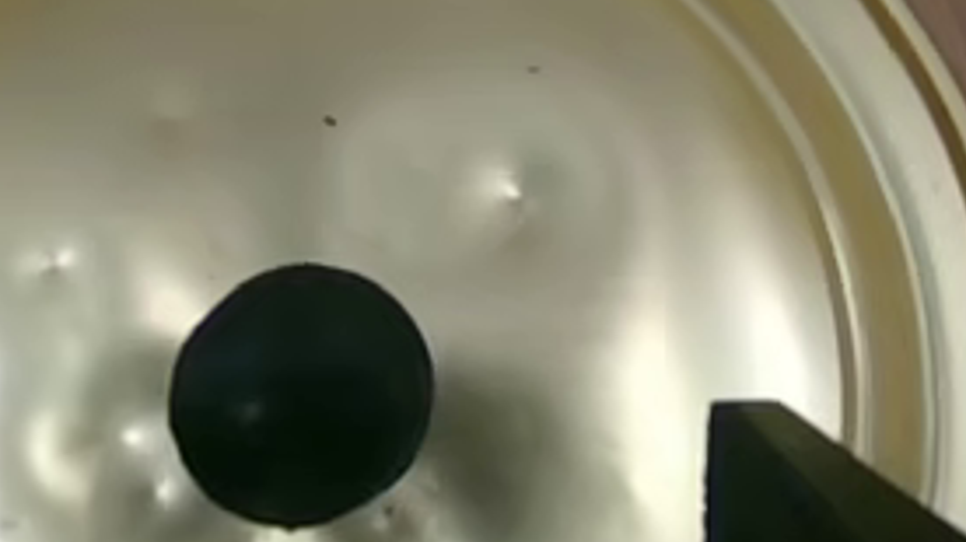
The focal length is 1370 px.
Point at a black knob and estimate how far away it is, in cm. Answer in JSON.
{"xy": [309, 379], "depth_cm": 15.0}
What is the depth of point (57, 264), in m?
0.163
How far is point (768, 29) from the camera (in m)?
0.170
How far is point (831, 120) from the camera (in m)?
0.168
